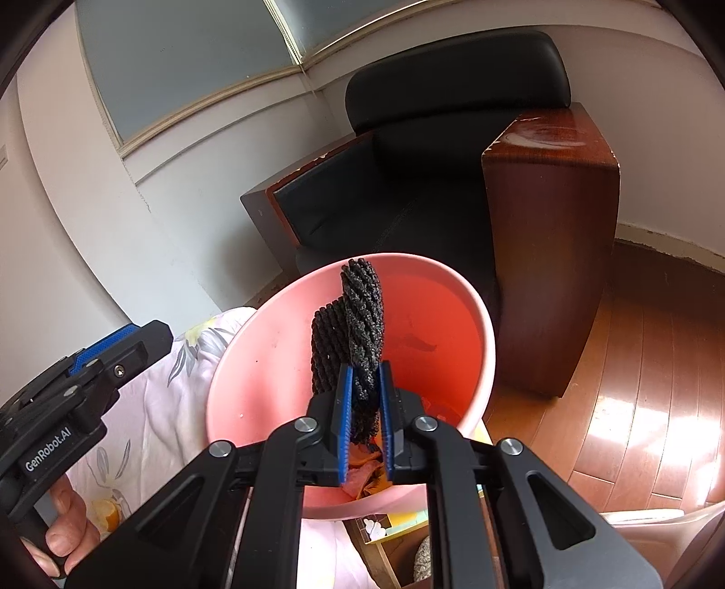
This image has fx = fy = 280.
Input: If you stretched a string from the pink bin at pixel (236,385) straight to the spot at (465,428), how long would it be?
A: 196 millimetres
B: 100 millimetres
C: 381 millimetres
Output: A: 196 millimetres
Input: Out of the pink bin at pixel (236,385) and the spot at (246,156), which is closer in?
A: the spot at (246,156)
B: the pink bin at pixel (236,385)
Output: B: the pink bin at pixel (236,385)
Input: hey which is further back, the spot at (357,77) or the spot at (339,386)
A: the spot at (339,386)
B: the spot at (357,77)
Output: B: the spot at (357,77)
